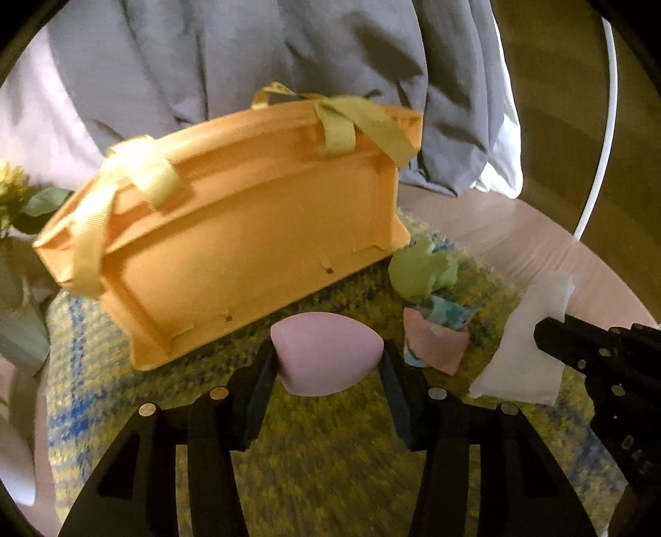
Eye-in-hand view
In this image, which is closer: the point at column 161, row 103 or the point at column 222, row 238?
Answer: the point at column 222, row 238
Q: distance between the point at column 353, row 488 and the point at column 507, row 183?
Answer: around 50.5 centimeters
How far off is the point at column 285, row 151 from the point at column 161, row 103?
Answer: around 26.6 centimeters
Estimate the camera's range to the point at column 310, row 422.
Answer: around 14.1 centimeters
